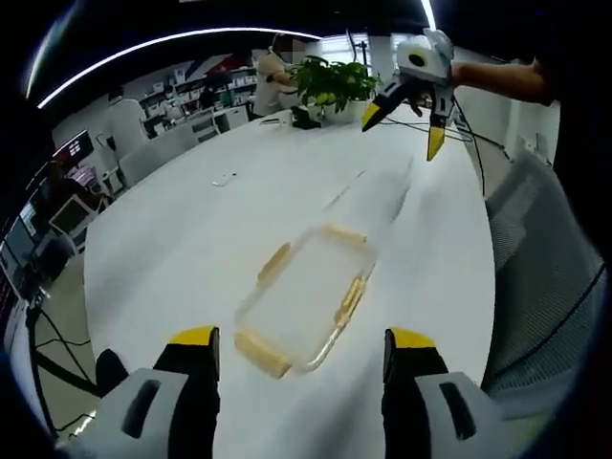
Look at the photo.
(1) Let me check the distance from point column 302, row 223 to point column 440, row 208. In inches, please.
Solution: 9.9 in
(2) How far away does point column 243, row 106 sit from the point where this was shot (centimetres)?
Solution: 284.7 cm
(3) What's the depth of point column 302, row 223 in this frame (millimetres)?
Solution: 315 mm
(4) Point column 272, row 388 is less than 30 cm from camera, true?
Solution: yes
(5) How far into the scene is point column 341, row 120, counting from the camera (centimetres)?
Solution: 75.5 cm
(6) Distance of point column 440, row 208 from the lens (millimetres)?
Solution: 304 mm
